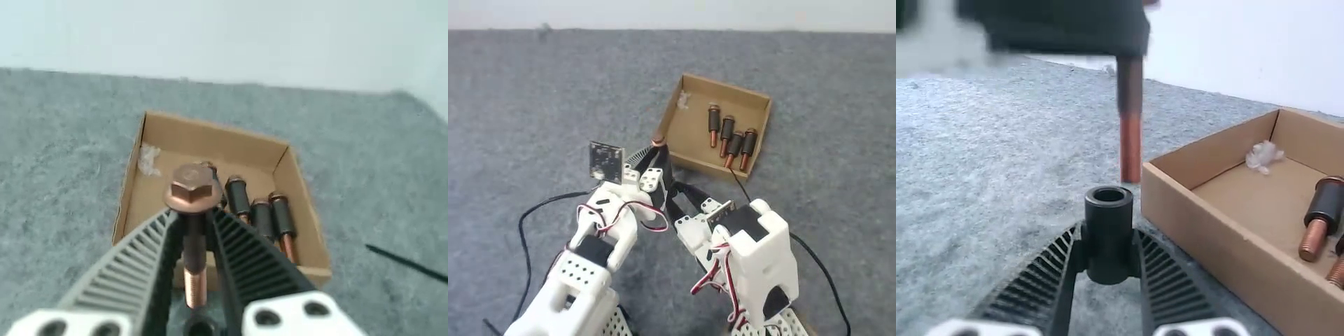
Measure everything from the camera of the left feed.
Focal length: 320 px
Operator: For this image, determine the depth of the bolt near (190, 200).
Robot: ~10.9 cm.
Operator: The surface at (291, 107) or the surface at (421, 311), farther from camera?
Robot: The surface at (291, 107).
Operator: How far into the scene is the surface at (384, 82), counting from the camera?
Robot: ~63.2 cm.
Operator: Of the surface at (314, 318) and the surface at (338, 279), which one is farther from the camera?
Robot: The surface at (338, 279).
